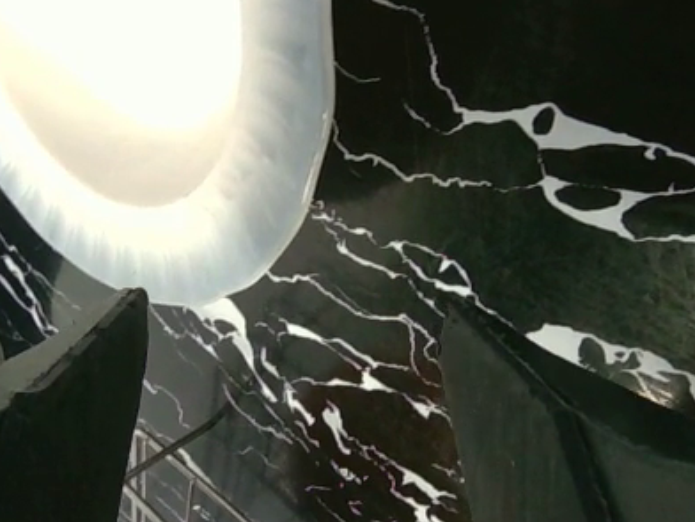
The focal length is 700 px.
The distance from the camera to the table at (646, 0) comes out to 13 cm.
The camera is separated from the white plate at (96, 36) by 22 cm.
The direct distance between the spot at (229, 112) and the white plate at (96, 36) works out to 7 cm.
In the depth comparison of the spot at (515, 25) and the spot at (45, 377), the closer one is the spot at (45, 377).
Relative to the camera, the spot at (29, 439) sits at a depth of 8 cm.
The actual distance between the spot at (515, 25) and the table at (646, 0) is close to 3 cm.
The distance from the spot at (385, 347) to the spot at (45, 377) is 15 cm.
